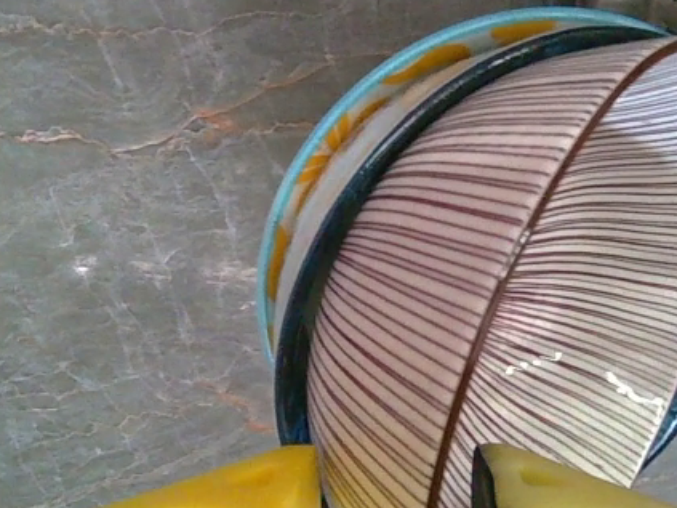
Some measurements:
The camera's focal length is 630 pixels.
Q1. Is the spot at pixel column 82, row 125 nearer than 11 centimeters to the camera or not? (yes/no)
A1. no

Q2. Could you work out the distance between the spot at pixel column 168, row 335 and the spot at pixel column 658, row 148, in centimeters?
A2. about 14.5 centimeters

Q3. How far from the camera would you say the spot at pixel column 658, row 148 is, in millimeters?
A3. about 128 millimeters

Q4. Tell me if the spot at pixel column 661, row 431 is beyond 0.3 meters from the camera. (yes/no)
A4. no

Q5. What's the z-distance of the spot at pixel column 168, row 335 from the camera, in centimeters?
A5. about 19.6 centimeters

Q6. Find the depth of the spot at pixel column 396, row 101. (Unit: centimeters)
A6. about 10.8 centimeters

